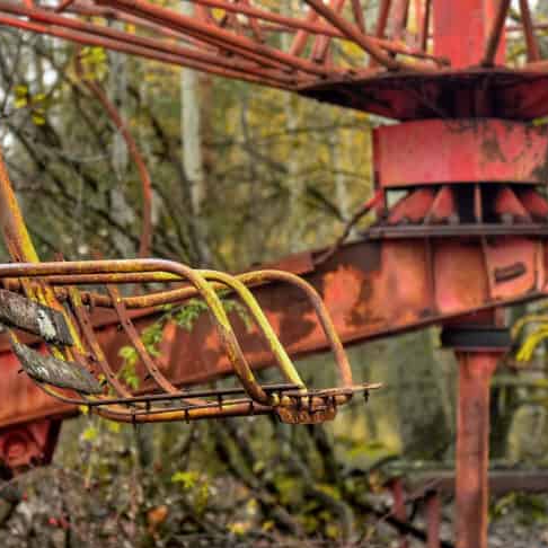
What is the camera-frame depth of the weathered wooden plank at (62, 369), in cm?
457.8
